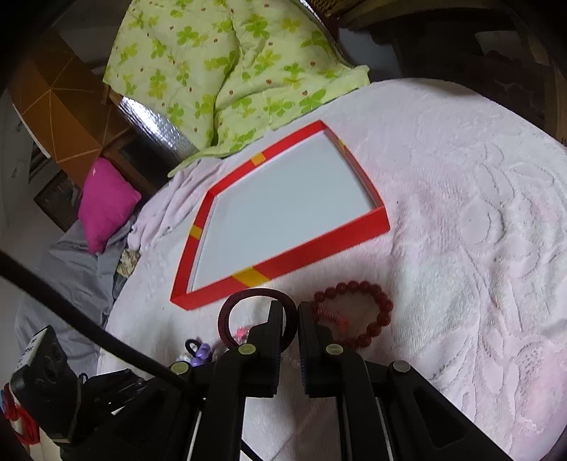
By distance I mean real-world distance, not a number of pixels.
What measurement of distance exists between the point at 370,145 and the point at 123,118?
4.008ft

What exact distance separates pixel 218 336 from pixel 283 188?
21.0cm

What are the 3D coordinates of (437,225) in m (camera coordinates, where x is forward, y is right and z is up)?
(0.151, 0.127, 0.021)

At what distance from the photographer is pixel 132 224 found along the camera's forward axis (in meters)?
0.722

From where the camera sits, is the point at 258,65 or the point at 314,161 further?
the point at 258,65

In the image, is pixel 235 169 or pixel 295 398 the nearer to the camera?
pixel 295 398

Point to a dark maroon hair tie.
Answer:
(227, 312)

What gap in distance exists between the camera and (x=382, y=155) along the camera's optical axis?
0.783 feet

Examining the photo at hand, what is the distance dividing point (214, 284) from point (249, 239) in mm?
80

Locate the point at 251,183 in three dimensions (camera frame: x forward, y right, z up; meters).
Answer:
(0.372, -0.064, 0.119)

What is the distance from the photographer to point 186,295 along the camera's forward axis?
23.2 cm

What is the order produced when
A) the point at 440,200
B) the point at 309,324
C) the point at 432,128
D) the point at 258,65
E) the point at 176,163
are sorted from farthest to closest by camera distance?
1. the point at 176,163
2. the point at 258,65
3. the point at 432,128
4. the point at 440,200
5. the point at 309,324

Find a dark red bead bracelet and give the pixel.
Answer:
(378, 304)

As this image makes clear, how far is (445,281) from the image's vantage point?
12.4 cm

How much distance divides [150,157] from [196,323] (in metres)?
1.074

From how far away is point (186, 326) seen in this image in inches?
10.16

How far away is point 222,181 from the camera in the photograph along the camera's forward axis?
1.352 ft

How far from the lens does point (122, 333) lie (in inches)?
15.20

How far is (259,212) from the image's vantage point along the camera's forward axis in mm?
295
